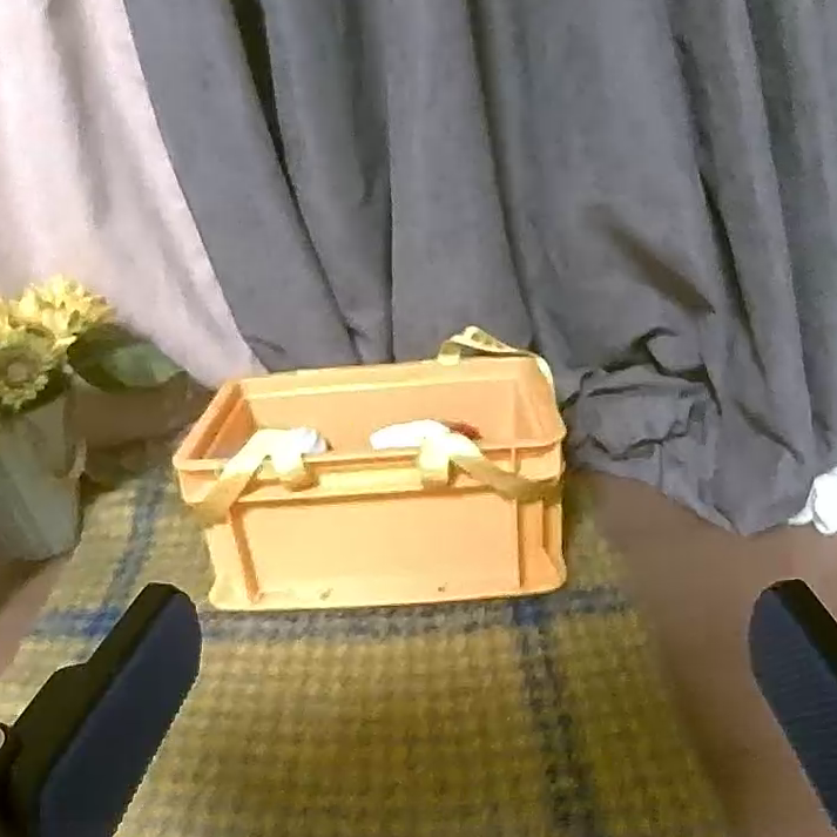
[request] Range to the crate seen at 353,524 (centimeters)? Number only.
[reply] 53.6
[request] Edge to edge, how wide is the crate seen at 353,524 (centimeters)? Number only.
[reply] 28.5
